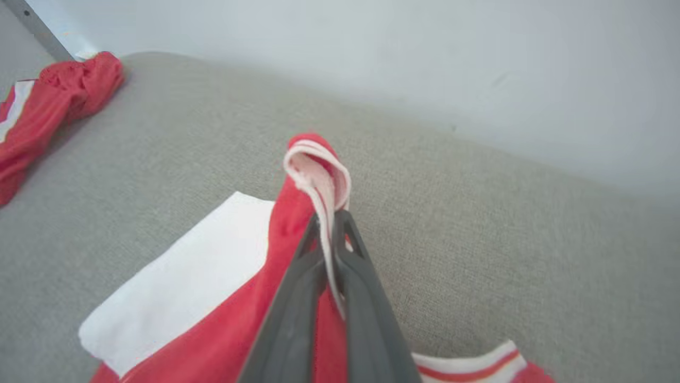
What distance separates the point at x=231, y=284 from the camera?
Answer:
About 0.188 m.
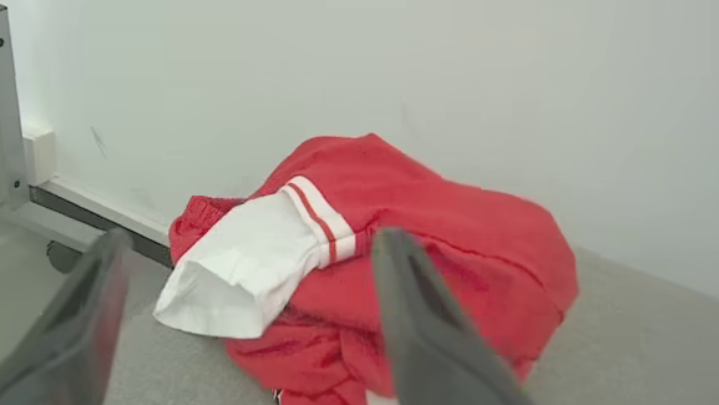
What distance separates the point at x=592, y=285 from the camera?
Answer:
About 0.475 m.
